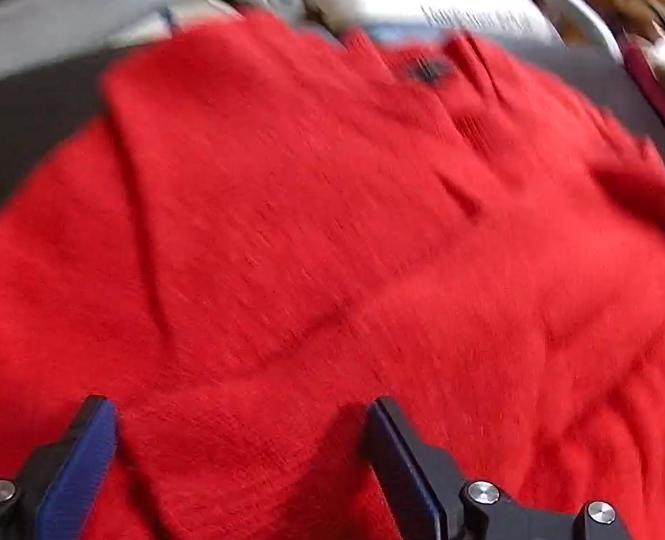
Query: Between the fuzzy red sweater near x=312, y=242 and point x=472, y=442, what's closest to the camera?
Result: Point x=472, y=442.
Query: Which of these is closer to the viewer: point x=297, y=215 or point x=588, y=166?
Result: Point x=297, y=215.
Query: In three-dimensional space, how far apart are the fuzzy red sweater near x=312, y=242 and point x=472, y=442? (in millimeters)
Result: 92 mm.
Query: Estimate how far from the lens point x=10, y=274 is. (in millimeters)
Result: 129 mm.
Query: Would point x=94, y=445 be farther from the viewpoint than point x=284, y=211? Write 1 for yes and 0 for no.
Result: 0
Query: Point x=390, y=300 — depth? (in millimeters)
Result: 150 mm.
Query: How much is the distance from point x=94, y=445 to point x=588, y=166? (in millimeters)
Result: 300 mm.
